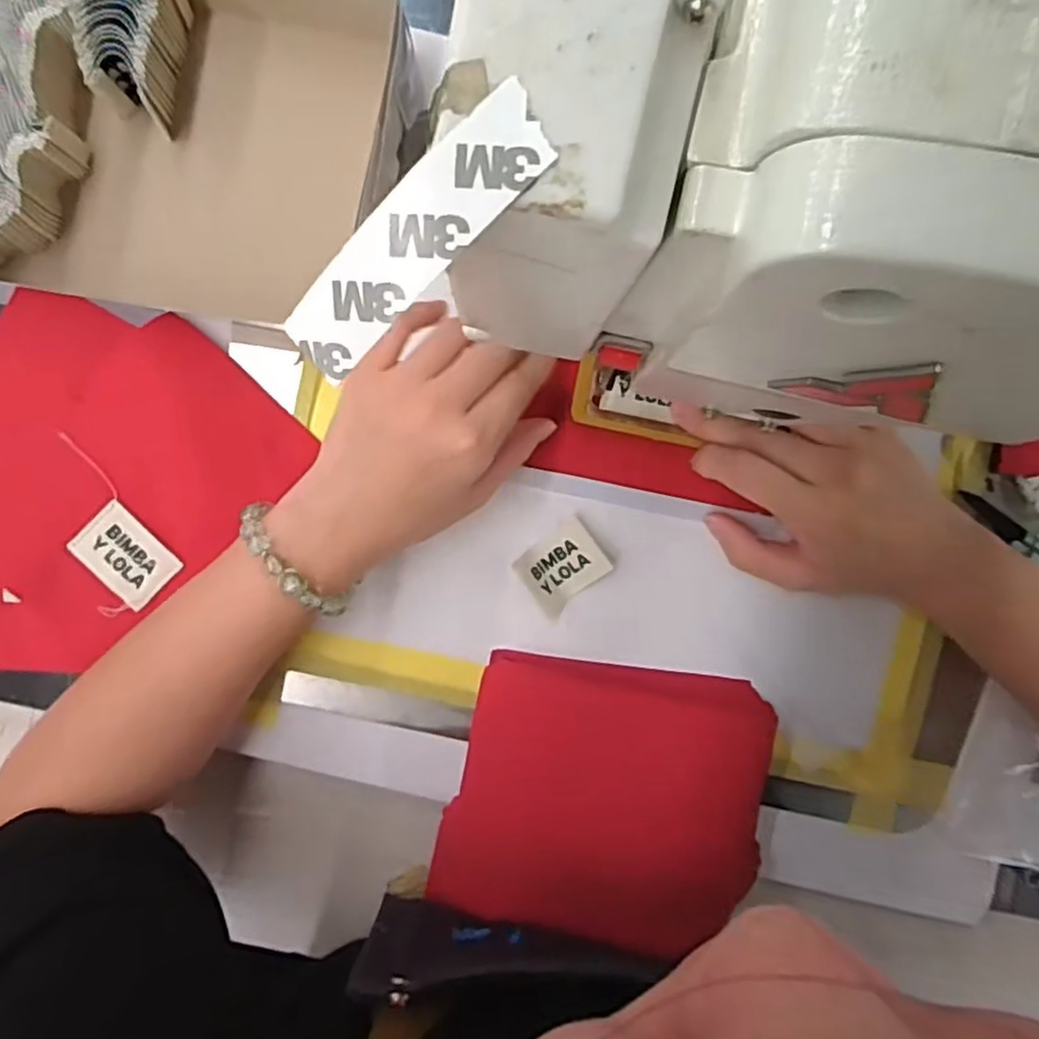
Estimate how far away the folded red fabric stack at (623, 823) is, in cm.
35.9
